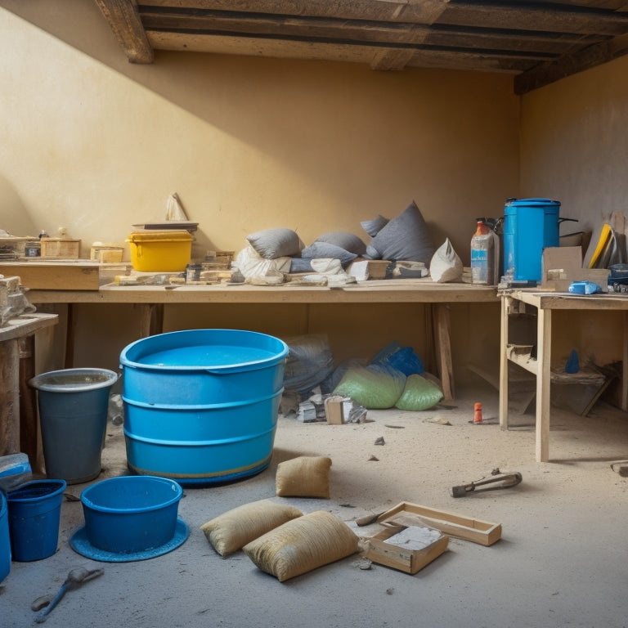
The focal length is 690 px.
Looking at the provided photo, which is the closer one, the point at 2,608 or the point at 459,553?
the point at 2,608

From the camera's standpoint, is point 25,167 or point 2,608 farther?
point 25,167

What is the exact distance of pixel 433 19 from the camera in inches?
169

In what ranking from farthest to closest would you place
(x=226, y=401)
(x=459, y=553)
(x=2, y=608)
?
(x=226, y=401)
(x=459, y=553)
(x=2, y=608)

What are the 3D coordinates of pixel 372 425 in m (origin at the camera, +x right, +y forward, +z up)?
(0.39, 4.57, -0.74)

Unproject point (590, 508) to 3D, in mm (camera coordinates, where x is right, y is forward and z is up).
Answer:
(1243, 3102, -872)

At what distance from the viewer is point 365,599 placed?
232 cm

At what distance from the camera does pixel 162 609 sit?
2268mm

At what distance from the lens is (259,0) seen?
13.8 feet

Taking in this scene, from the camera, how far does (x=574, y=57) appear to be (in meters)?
5.00

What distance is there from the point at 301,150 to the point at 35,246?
7.09 ft

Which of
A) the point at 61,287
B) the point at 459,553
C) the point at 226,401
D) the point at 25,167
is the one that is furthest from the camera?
the point at 25,167

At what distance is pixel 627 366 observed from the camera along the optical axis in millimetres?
4691

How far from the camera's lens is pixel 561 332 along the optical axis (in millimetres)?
5219

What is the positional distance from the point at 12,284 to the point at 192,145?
2.31 m

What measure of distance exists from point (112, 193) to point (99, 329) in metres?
1.07

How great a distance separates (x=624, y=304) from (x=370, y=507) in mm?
1656

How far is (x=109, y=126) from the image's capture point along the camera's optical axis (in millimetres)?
5324

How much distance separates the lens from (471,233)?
5.85 metres

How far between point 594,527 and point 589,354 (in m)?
2.39

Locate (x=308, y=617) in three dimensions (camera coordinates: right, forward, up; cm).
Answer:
(-2, 222, -98)

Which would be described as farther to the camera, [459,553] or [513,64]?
[513,64]

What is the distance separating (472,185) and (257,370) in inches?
126
